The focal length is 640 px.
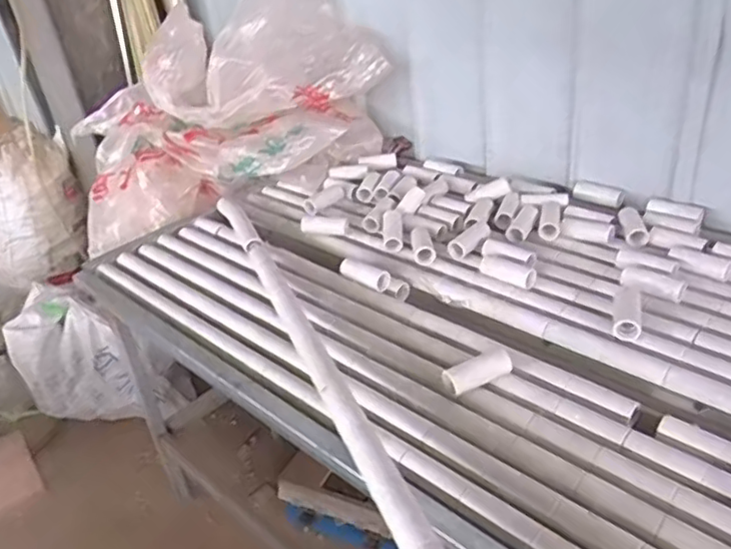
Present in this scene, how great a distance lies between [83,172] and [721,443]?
2.50 meters

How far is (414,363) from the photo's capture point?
3.447 feet

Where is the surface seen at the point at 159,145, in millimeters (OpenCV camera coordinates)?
(-548, -343, 1702)

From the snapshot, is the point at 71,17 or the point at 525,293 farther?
the point at 71,17

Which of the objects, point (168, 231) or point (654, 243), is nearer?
point (654, 243)

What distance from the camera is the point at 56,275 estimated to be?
8.478 ft

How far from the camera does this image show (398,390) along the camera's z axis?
1.00 metres

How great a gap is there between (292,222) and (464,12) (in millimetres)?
635

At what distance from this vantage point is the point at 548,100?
1.45 meters

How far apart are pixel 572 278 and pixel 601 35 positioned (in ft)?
1.62

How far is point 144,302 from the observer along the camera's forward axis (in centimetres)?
128.9

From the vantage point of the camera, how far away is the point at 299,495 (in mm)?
1614

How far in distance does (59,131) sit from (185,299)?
1.61m

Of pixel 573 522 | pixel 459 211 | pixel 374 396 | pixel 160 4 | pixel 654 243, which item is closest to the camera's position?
pixel 573 522

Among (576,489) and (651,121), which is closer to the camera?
(576,489)

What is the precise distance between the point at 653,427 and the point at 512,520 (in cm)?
25.5

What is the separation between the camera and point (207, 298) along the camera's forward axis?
129.4 cm

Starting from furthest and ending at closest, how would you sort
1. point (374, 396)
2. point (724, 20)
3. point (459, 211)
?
point (459, 211), point (724, 20), point (374, 396)

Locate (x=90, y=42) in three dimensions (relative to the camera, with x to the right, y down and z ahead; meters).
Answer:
(-0.987, -0.832, 2.294)

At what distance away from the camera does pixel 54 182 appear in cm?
242.0

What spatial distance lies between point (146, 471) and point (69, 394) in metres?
0.38

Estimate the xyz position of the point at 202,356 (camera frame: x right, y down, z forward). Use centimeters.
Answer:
(-28.9, 14.5, 113.5)

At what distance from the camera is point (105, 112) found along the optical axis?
1.78m
